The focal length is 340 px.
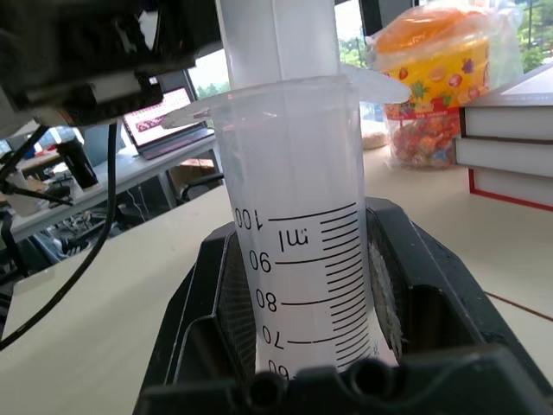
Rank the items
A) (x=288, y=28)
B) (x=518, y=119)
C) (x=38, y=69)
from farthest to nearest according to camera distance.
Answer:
1. (x=518, y=119)
2. (x=38, y=69)
3. (x=288, y=28)

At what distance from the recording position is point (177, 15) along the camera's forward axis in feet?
0.389

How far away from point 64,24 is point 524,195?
0.400 metres

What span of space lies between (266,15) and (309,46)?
0.011 m

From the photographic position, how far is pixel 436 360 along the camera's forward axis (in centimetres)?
5.4

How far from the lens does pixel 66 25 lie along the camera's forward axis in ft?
0.336

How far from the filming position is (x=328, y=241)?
75 mm

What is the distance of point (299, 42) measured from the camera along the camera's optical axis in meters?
0.070

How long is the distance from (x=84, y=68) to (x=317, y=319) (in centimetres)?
10.6

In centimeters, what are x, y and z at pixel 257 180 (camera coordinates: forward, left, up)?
(7.4, 0.3, 0.6)

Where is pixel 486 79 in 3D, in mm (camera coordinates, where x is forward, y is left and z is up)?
(408, -261, 156)

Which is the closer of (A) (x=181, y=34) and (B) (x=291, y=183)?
(B) (x=291, y=183)

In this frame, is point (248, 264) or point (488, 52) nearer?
point (248, 264)

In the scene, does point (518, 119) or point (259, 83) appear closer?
point (259, 83)

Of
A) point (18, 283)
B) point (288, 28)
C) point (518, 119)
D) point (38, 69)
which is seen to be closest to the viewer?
point (288, 28)

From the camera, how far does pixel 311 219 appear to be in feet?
0.241

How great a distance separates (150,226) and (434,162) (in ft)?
1.460

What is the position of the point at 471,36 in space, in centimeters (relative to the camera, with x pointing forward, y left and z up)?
(38.3, -22.9, 19.5)

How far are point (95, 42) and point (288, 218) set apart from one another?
90 mm

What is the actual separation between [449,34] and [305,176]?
1.364ft

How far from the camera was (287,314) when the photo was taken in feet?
0.264

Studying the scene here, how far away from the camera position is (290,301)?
79 millimetres

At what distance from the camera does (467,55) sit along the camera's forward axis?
392 millimetres
